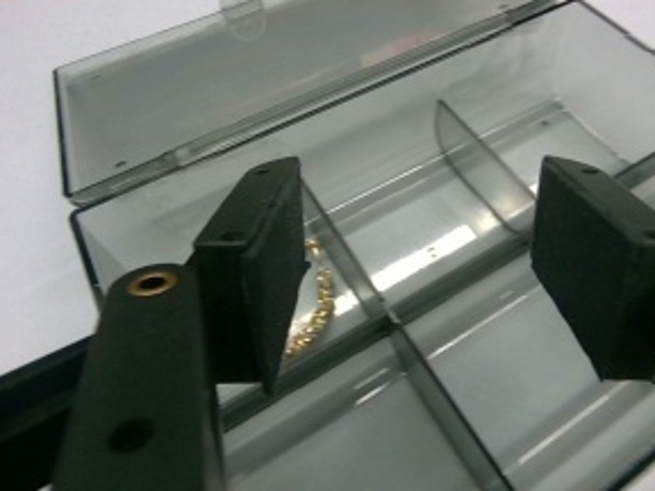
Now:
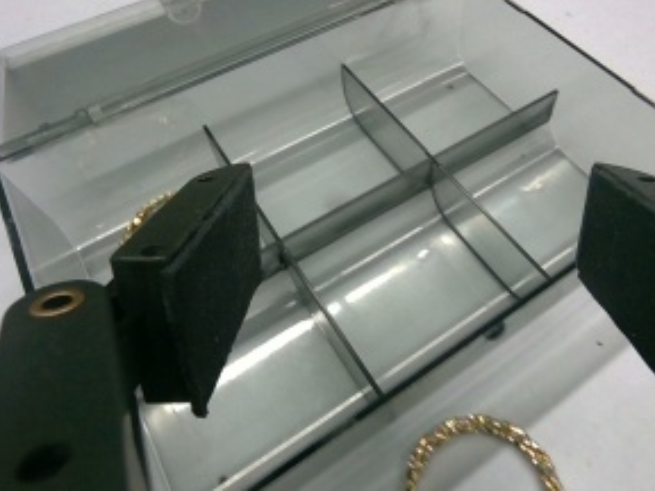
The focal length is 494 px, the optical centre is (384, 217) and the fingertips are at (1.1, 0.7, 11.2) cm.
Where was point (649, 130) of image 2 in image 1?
out of view
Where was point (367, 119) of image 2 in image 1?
[460, 158]
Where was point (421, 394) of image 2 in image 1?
out of view
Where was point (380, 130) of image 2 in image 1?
[475, 170]
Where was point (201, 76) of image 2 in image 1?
[293, 116]
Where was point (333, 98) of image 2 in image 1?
[422, 133]
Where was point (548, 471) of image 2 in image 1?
out of view
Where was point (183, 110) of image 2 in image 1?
[272, 150]
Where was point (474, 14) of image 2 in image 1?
[581, 47]
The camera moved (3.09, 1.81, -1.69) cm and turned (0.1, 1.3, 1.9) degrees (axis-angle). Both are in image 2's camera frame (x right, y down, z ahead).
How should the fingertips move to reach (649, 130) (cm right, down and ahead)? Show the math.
In image 1: out of view, so can't triangulate
Depth: about 16.0 cm
Right of the camera = (x - centre x) * depth / focal length = (649 - 384) * 16.0 / 494 = 8.6 cm
Down from the camera = (y - centre y) * depth / focal length = (130 - 217) * 16.0 / 494 = -2.8 cm
Offset = (right, down, depth) - fingertips = (8.6, -2.8, 16.0) - (1.1, 0.7, 11.2) = (7.5, -3.5, 4.8) cm
Between the fingers? no
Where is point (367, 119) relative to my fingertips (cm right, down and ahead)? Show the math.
In image 1: (460, 158)
Lens distortion: small
Corrected for the turn = (460, 158) rotated by (-0.1, -1.3, -1.9) degrees = (447, 157)
Disparity in x = 447 - 367 = 80 px
Pixels from centre = 447 - 384 = 63 px
Depth = (focal length * move right - pixels from centre * move ahead) / disparity = (494 * 3.09 - 63 * (-1.69)) / 80 = (1526.46 - (-106.47)) / 80 = 1632.93 / 80 = 20.4 cm
Right of the camera = (x - centre x) * depth / focal length = (367 - 384) * 20.4 / 494 = -0.7 cm
Down from the camera = (y - centre y) * depth / focal length = (119 - 217) * 20.4 / 494 = -4.0 cm
Offset = (right, down, depth) - fingertips = (-0.7, -4.0, 20.4) - (1.1, 0.7, 11.2) = (-1.8, -4.7, 9.2) cm
Between the fingers? no
